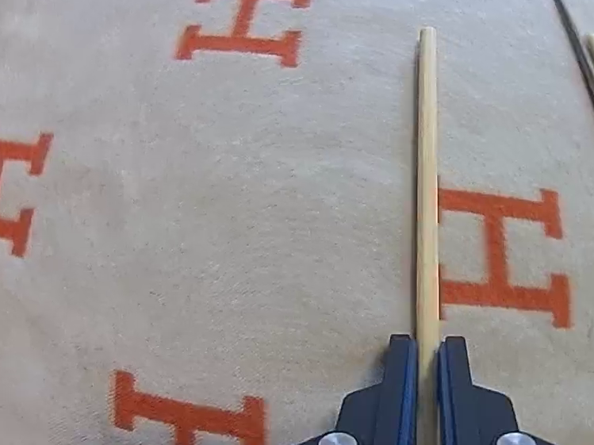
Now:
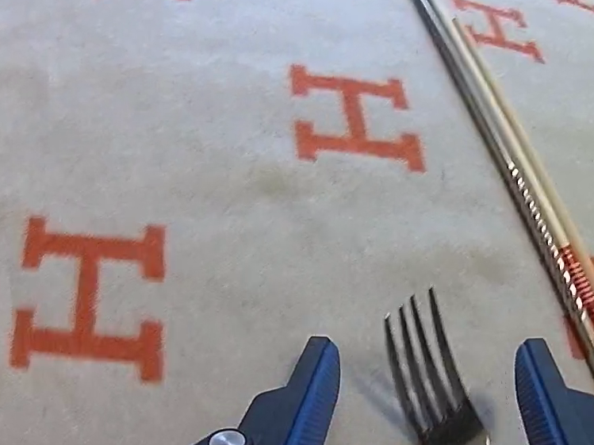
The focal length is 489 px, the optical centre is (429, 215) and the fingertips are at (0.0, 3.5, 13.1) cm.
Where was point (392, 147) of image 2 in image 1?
[537, 296]
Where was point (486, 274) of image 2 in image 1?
out of view
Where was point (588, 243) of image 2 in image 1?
out of view
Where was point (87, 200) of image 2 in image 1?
[177, 358]
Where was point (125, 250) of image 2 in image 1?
[223, 422]
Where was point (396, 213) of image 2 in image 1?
[531, 384]
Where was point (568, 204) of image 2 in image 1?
out of view
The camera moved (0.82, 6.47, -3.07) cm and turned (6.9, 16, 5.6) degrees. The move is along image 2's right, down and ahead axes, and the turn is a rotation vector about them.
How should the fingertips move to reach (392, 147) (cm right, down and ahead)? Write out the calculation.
Match in image 1: (537, 296)
Lens distortion: small
With the camera's turn undone = (537, 296) rotated by (-6.9, -16, -5.6) degrees = (410, 351)
Shift in y = 351 - 147 = 204 px
Pixels from centre = 351 - 215 = 136 px
Depth = (focal length * move down - pixels from centre * move ahead) / shift = (489 * 6.47 - 136 * (-3.07)) / 204 = (3163.83 - (-417.52)) / 204 = 3581.35 / 204 = 17.6 cm
Right of the camera = (x - centre x) * depth / focal length = (392 - 429) * 17.6 / 489 = -1.3 cm
Down from the camera = (y - centre y) * depth / focal length = (147 - 215) * 17.6 / 489 = -2.4 cm
From the fingertips = (right, down, depth) - fingertips = (-1.3, -2.4, 17.6) - (0.0, 3.5, 13.1) = (-1.3, -5.9, 4.5) cm
Is that point where the fingertips would close? no
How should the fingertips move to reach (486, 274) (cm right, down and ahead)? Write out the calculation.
Match in image 1: out of view, so can't triangulate
Depth by eye: about 16.3 cm
Right of the camera = (x - centre x) * depth / focal length = (486 - 429) * 16.3 / 489 = 1.9 cm
Down from the camera = (y - centre y) * depth / focal length = (274 - 215) * 16.3 / 489 = 2.0 cm
From the fingertips = (right, down, depth) - fingertips = (1.9, 2.0, 16.3) - (0.0, 3.5, 13.1) = (1.9, -1.5, 3.2) cm
Is that point where the fingertips would close? no
